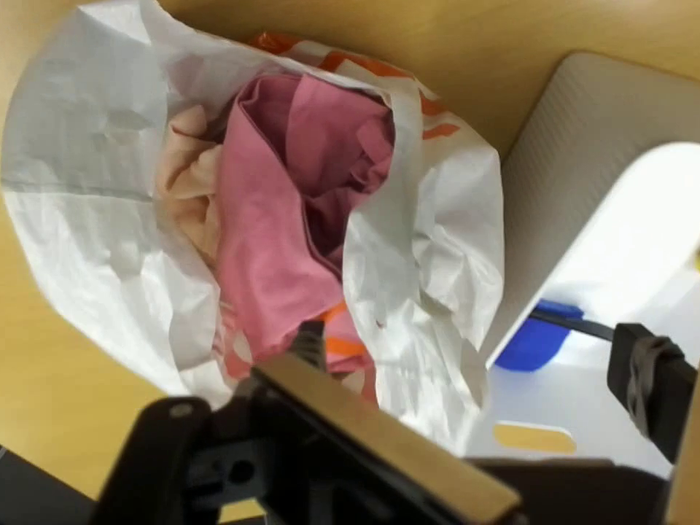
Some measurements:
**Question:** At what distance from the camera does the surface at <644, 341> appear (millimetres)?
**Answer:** 143 mm

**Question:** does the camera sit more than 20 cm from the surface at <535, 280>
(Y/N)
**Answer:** Y

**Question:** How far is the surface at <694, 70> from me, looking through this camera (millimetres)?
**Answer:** 407 mm

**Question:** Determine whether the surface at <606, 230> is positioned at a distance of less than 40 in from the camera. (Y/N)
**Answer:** Y

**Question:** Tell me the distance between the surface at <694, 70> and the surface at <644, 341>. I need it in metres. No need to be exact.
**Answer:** 0.37 m

